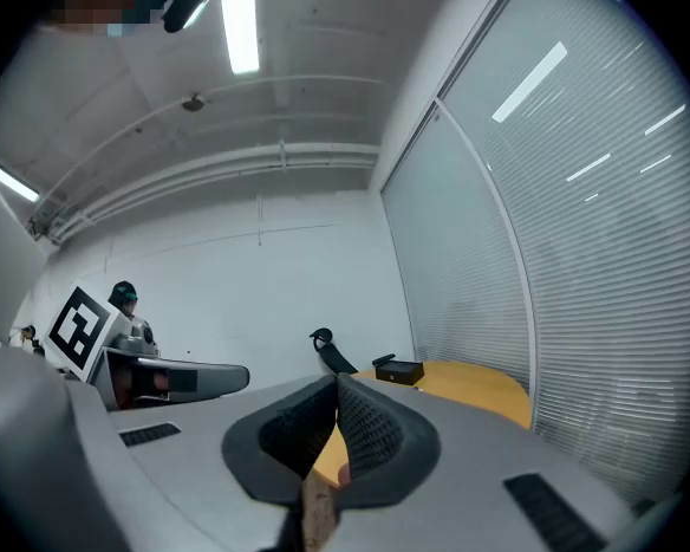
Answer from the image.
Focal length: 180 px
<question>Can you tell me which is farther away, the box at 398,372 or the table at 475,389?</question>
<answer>The box</answer>
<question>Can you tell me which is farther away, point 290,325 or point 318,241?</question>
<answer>Point 318,241</answer>
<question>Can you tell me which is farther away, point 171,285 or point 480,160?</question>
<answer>Point 171,285</answer>
